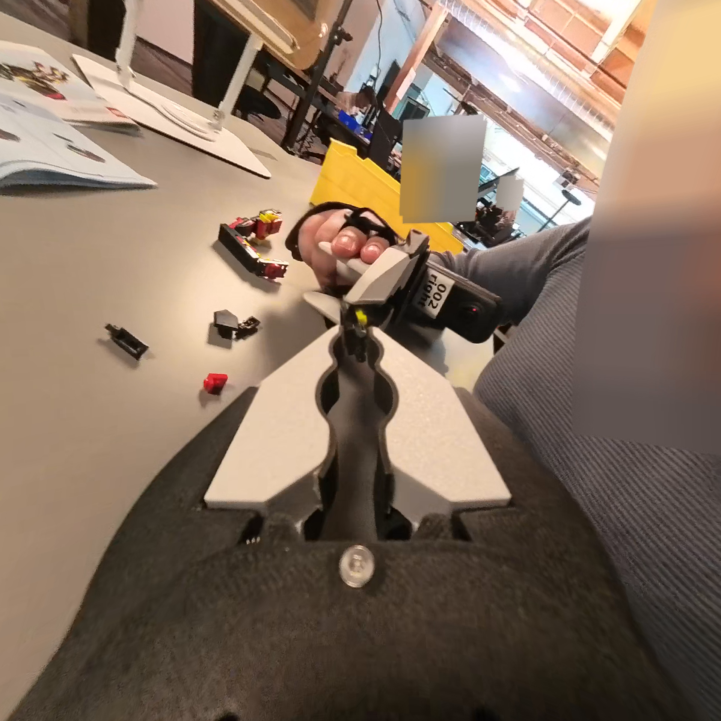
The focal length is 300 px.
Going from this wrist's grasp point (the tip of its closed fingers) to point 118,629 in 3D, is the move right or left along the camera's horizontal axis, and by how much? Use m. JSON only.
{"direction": "left", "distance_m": 0.037}

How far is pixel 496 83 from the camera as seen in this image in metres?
4.963

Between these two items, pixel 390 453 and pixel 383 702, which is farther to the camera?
pixel 390 453

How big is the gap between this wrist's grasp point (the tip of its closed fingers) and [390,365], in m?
0.050

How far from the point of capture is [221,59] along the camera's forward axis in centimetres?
204.1

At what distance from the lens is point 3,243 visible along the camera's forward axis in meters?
0.160

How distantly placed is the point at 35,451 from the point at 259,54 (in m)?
2.674

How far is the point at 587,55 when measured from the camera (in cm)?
417.5

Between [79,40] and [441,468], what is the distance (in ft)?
10.506

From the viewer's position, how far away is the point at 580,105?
4.437m

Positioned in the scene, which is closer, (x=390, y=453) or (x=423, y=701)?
(x=423, y=701)

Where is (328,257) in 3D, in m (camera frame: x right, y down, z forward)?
(-0.025, -0.081, 0.239)

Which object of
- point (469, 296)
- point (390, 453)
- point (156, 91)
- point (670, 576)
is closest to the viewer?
point (390, 453)

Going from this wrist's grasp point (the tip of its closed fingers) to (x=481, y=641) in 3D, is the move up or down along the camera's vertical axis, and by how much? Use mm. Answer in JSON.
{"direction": "down", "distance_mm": 55}

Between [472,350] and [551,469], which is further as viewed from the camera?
[472,350]

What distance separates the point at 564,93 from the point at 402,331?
20.803ft

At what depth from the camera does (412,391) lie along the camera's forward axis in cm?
9.4

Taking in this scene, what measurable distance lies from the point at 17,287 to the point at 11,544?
124mm

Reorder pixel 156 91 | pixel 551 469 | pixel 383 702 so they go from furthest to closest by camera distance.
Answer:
pixel 156 91
pixel 551 469
pixel 383 702

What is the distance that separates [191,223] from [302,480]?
295 millimetres

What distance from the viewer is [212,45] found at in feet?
6.538

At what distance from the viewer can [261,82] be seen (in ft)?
9.116

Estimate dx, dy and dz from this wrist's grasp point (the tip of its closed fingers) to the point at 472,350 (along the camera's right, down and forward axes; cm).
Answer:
(18.4, -0.1, 34.4)

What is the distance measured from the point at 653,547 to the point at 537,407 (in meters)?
0.106

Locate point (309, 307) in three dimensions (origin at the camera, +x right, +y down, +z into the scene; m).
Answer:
(-0.050, -0.052, 0.295)

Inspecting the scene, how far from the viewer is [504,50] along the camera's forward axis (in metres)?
4.521

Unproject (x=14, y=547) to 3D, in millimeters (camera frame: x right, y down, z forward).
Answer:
(-107, 58, 94)
